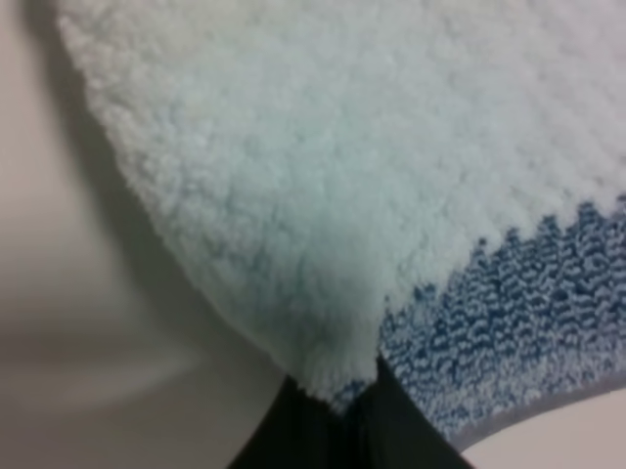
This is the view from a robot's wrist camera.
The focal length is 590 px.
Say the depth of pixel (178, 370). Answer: about 115 mm
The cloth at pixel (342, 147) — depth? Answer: about 103 mm
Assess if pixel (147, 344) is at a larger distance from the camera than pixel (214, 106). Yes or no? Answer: yes
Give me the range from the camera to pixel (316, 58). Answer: about 96 mm
